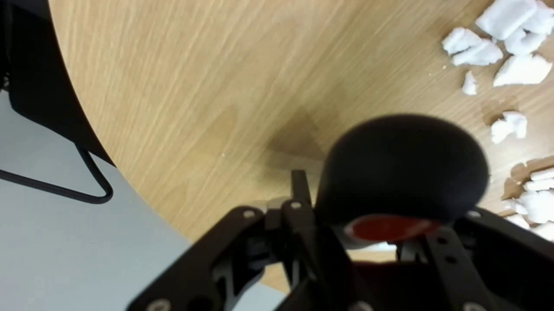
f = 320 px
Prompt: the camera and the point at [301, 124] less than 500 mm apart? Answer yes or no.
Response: yes

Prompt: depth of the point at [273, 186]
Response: about 409 mm

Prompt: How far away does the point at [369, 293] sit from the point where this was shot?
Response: about 74 mm

